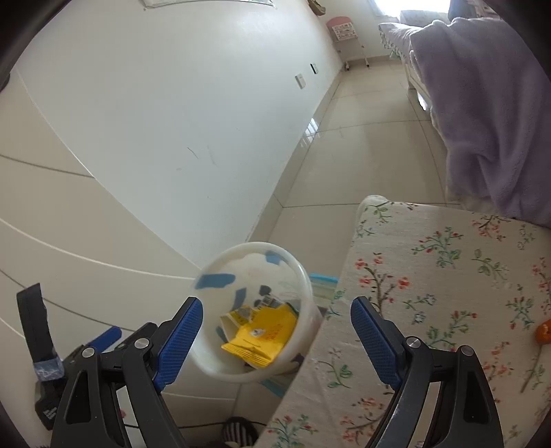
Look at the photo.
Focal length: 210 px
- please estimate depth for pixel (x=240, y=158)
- 0.631 m.
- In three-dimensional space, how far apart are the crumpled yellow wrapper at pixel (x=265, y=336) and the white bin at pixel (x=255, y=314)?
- 0.056 m.
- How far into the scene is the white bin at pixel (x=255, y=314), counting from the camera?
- 0.285 m.
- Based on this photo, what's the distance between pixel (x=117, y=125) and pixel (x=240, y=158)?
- 0.397 m.
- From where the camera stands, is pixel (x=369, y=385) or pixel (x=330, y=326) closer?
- Pixel (x=369, y=385).
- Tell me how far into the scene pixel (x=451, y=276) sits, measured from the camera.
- 0.137 m.
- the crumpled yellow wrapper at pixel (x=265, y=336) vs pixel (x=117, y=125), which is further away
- Pixel (x=117, y=125).
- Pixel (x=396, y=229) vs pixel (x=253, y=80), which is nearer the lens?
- Pixel (x=396, y=229).
